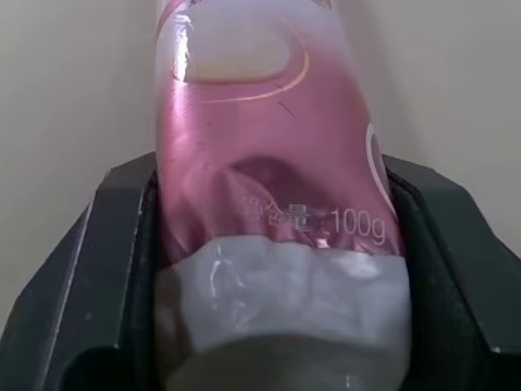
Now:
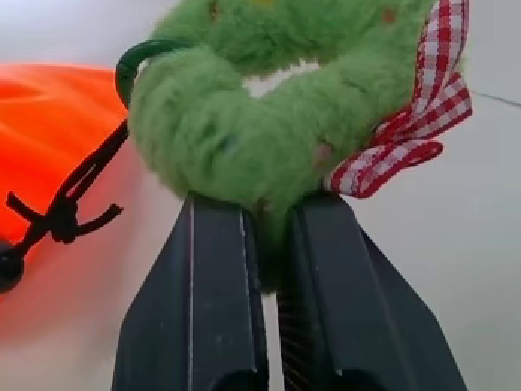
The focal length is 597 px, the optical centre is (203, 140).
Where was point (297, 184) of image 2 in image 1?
moved
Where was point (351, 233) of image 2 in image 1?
on the gripper
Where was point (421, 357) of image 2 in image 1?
on the gripper
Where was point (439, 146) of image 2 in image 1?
moved
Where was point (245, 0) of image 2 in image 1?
moved
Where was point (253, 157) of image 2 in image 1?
moved
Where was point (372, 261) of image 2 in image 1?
on the gripper
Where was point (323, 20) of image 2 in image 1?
moved
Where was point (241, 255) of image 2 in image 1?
on the gripper
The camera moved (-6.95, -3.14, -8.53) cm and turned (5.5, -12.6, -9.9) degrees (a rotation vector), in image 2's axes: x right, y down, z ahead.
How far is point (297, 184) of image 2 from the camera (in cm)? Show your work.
Match in image 1: it moved, so can't triangulate
Estimated depth ≈ 8.1 cm
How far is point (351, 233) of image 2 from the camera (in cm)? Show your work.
Match in image 1: it moves with the camera, so can't triangulate
Estimated depth ≈ 7.4 cm
